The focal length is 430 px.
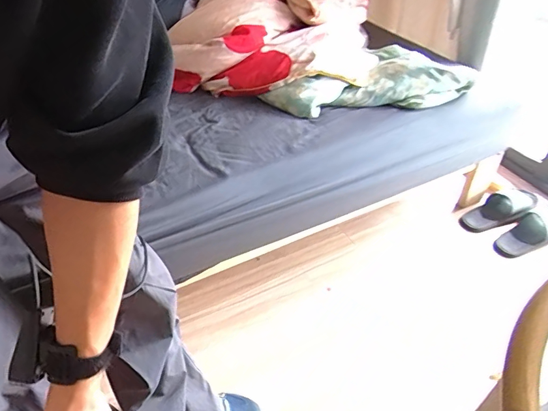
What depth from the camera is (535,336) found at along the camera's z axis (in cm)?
43.6

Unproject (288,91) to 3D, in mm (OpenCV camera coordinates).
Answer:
(40, -323, 1211)

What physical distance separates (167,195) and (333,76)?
595 millimetres

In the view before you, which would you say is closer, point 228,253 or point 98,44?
point 98,44

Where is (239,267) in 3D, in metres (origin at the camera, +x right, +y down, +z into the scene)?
(-0.113, 0.202, 1.387)

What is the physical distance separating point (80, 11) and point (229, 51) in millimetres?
1068

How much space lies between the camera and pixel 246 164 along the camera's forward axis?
1.051 metres

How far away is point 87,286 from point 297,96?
3.116 ft

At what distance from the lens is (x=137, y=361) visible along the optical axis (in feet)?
2.526

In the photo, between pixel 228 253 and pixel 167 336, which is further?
pixel 228 253

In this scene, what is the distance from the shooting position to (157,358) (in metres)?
0.785

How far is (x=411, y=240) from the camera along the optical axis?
1502 millimetres

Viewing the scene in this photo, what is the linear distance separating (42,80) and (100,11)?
2.63 inches

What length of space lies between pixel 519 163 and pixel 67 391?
60.87 inches

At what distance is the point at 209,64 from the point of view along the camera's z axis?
4.189 ft

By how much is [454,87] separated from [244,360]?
94.3cm

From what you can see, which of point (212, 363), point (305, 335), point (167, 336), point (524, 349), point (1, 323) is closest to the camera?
point (524, 349)

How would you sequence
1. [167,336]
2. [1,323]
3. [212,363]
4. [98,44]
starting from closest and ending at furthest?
[98,44] → [1,323] → [167,336] → [212,363]

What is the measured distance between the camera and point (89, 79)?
0.261 m

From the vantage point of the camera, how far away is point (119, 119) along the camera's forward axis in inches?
11.79

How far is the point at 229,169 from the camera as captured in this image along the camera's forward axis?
103.8 cm

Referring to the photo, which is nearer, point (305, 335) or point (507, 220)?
point (305, 335)

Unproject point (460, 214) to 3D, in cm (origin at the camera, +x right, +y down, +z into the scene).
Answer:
(62.3, 3.0, 146.3)
